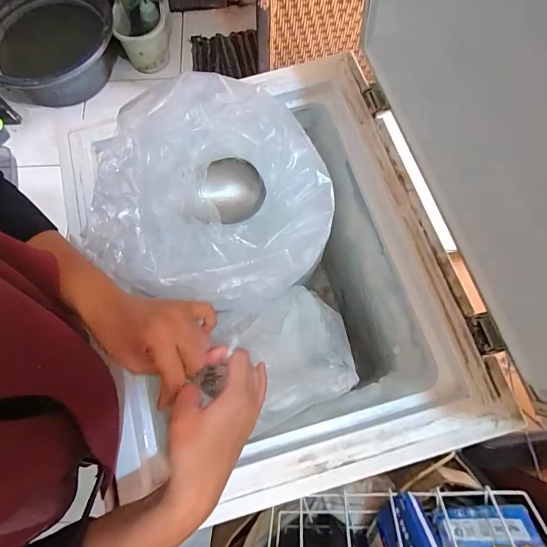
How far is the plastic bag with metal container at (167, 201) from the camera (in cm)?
41.4
